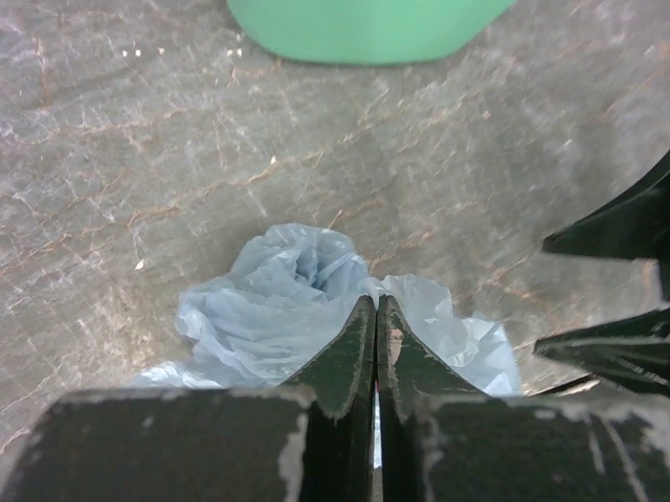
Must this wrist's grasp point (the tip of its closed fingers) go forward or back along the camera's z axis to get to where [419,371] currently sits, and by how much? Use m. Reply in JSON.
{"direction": "back", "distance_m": 0.064}

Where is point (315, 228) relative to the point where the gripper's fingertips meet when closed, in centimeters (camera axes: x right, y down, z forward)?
(-2.5, -3.3, 13.8)

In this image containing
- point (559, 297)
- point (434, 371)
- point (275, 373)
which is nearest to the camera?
point (434, 371)

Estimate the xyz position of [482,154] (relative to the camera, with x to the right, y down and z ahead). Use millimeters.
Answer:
(115, -75, 341)

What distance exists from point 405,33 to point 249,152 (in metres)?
0.12

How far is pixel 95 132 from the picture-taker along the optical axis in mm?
286

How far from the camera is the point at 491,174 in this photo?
34.2 cm

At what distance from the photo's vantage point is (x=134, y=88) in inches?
11.50

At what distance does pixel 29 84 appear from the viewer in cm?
28.1

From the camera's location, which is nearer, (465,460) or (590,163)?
(465,460)

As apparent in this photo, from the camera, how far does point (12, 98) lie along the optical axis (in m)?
0.28

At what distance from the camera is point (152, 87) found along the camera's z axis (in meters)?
0.29

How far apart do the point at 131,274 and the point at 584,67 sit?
0.39 metres

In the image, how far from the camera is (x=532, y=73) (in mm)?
354

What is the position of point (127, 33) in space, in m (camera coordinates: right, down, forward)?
(-0.127, -0.134, 0.293)

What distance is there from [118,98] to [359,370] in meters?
0.27

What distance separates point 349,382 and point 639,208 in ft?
0.91

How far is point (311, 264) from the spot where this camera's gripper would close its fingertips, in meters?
0.12

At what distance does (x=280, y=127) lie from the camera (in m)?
0.31

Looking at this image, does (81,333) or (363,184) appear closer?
(81,333)

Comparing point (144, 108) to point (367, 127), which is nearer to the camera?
point (144, 108)

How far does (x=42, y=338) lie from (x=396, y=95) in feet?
0.90

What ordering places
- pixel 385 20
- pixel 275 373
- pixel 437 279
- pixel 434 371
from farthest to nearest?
1. pixel 437 279
2. pixel 385 20
3. pixel 275 373
4. pixel 434 371

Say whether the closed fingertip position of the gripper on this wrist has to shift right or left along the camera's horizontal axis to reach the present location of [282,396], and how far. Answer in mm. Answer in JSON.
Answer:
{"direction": "left", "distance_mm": 18}

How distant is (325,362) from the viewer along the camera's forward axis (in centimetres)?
9.3

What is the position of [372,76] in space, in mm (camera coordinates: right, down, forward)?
(28, -126, 325)

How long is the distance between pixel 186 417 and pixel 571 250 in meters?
0.34
